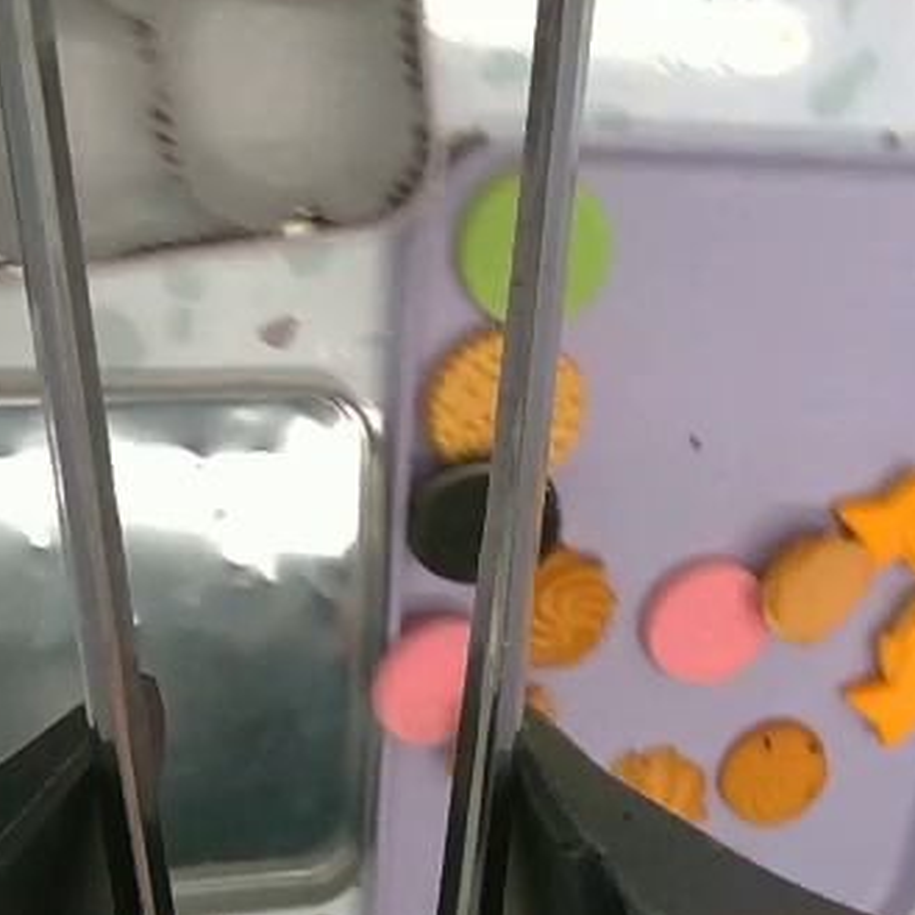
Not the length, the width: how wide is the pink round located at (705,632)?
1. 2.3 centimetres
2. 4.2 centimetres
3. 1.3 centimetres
2. 4.2 centimetres
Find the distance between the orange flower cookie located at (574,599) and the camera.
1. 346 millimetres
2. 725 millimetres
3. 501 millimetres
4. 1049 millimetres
1. 346 millimetres
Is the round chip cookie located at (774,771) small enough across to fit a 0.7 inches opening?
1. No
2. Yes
1. No
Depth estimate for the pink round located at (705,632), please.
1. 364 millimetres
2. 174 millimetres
1. 364 millimetres
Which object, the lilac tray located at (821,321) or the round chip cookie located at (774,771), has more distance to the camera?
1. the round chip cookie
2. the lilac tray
1. the round chip cookie
